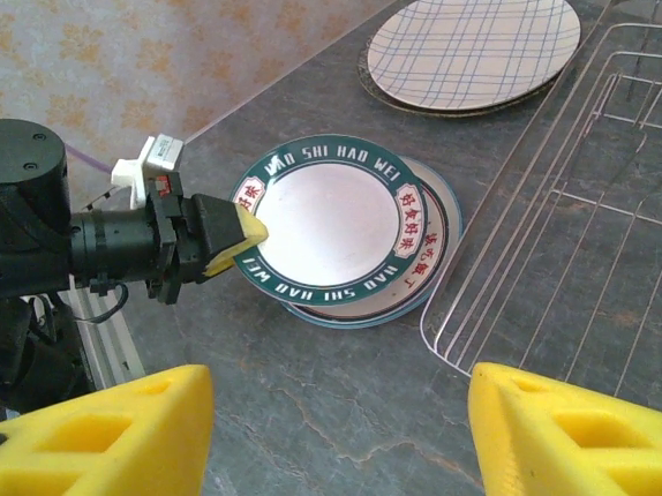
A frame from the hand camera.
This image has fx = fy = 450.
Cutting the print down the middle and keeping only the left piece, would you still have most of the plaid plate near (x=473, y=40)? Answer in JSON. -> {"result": "no"}
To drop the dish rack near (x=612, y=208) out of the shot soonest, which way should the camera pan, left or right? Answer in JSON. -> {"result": "left"}
